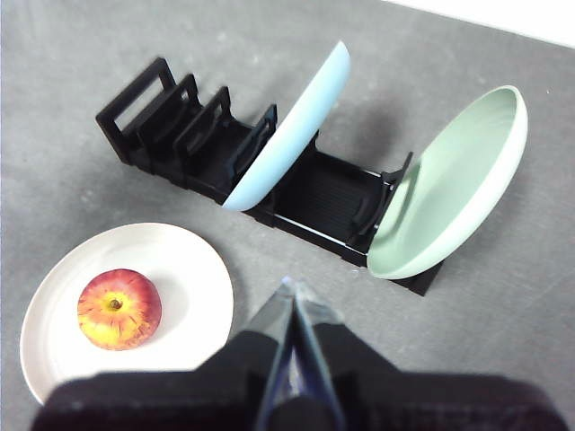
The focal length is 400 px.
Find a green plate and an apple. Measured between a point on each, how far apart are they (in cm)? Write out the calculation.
Green plate: at (460, 177), depth ≈ 37.7 cm
Apple: at (119, 303), depth ≈ 35.6 cm
Difference in the image plane ≈ 32.7 cm
Depth difference = 37.7 - 35.6 = 2.1 cm
Distance = sqrt(difference in the image plane^2 + depth difference^2) = sqrt(32.7^2 + 2.1^2) = 32.8 cm
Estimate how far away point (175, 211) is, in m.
0.48
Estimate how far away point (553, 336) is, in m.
0.39
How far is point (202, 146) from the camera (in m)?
0.50
